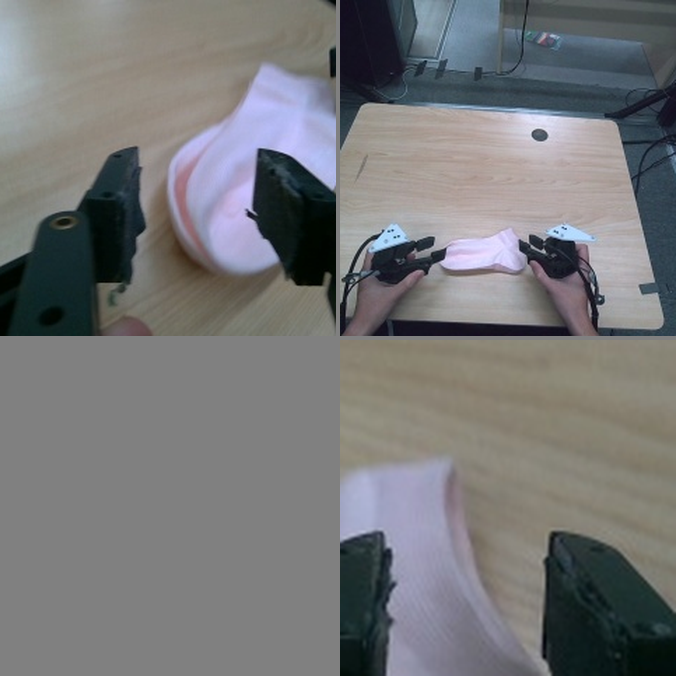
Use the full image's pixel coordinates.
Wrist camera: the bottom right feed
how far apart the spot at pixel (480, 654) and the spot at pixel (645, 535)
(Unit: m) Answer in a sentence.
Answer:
The direct distance between the spot at pixel (480, 654) and the spot at pixel (645, 535) works out to 0.055 metres.
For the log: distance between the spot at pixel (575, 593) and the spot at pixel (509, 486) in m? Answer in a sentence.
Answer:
Going straight from the spot at pixel (575, 593) to the spot at pixel (509, 486) covers 0.084 metres.
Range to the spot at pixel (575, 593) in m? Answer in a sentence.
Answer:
From where the picture was taken, the spot at pixel (575, 593) is about 0.086 metres away.
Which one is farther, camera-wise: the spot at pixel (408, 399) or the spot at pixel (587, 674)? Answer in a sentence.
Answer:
Comparing the spot at pixel (408, 399) with the spot at pixel (587, 674), the object at greater depth is the spot at pixel (408, 399).
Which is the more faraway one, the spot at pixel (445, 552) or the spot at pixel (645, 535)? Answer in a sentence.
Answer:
From the camera's viewpoint, the farther of the spot at pixel (445, 552) and the spot at pixel (645, 535) is the spot at pixel (645, 535).
